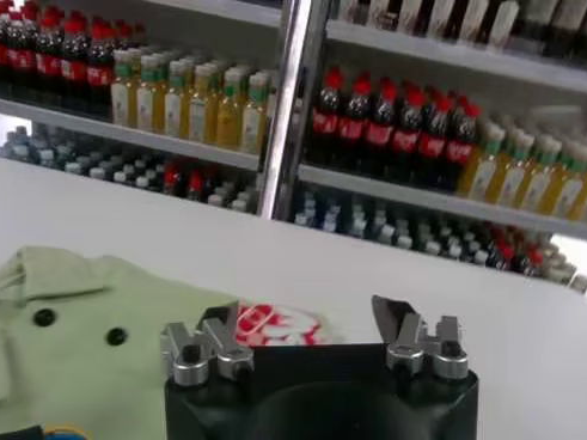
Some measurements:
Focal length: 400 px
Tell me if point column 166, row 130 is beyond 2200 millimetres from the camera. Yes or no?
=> no
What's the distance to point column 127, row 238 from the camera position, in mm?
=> 444 millimetres
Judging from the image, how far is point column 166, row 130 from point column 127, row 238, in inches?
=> 28 inches
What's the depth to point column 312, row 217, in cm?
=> 118 centimetres
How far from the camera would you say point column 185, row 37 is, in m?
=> 1.30 metres
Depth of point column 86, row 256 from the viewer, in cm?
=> 40 centimetres
